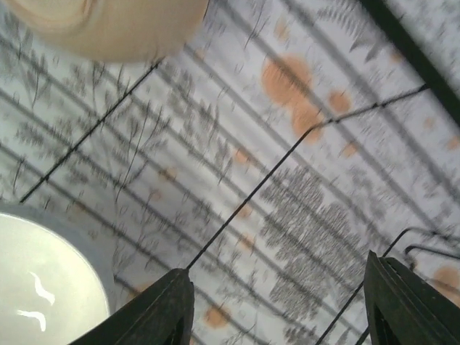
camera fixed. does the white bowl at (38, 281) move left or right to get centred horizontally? right
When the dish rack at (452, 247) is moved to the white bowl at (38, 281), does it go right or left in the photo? left
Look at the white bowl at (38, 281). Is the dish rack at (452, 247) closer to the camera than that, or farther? farther
